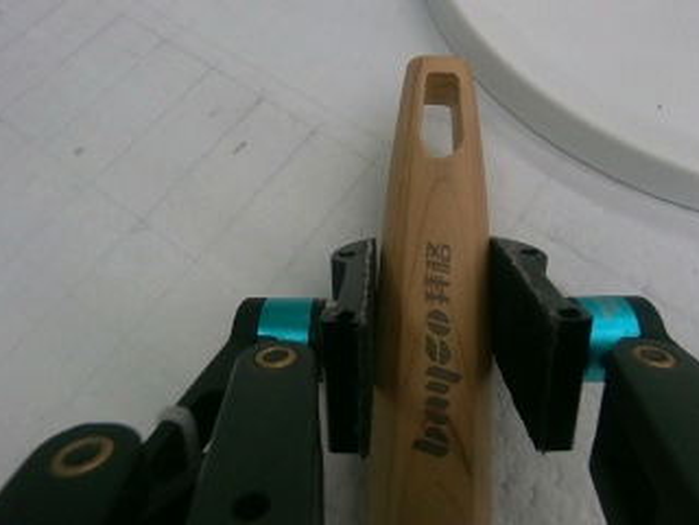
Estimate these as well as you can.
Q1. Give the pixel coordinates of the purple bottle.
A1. Can't see any purple bottle

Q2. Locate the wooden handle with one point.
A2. (435, 272)

